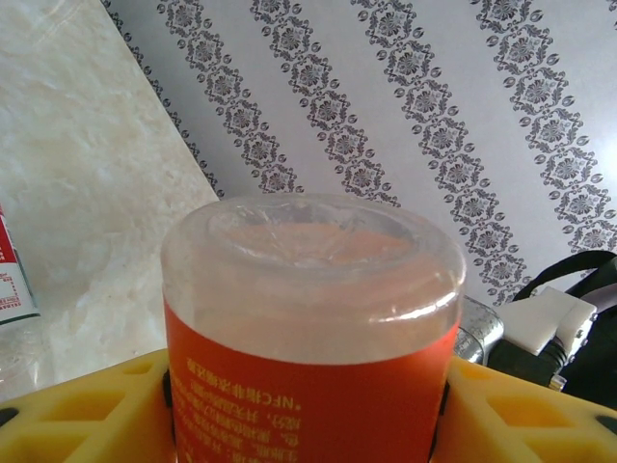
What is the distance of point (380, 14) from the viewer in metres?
0.530

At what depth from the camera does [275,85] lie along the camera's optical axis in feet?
1.963

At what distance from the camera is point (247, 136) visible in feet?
2.091

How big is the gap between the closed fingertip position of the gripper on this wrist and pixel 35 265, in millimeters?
311

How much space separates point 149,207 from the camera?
1.503 feet

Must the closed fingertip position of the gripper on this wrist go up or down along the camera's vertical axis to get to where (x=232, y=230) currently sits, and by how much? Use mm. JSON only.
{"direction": "up", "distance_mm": 35}

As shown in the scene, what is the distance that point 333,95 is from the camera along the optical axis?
1.913ft

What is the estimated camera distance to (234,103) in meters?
0.623

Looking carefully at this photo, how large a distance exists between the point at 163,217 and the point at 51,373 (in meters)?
0.225

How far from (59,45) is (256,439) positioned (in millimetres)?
526

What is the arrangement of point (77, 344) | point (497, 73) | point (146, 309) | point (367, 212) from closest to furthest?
point (367, 212)
point (77, 344)
point (146, 309)
point (497, 73)

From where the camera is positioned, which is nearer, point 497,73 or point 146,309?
point 146,309

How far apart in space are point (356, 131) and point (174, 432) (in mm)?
564

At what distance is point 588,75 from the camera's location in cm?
49.5

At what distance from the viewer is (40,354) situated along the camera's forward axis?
28.8 centimetres

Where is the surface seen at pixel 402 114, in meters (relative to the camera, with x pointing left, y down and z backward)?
(-0.151, -0.181, -0.568)

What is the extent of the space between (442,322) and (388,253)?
18mm

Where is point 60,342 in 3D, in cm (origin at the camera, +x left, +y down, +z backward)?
(19.6, 8.8, -30.4)

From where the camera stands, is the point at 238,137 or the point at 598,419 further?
the point at 238,137

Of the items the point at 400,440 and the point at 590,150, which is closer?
the point at 400,440

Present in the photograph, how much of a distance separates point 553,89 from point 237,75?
45.9 centimetres

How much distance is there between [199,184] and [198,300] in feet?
1.748

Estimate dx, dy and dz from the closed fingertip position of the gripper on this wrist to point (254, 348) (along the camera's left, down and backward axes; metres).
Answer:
(0.008, -0.017, 0.035)

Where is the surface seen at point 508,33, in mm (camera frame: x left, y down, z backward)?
(-275, -269, -500)

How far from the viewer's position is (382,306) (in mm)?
62

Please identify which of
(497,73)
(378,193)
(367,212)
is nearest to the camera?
(367,212)

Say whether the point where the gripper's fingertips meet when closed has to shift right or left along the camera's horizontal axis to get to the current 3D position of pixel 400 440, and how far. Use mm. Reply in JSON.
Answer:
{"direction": "right", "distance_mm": 17}
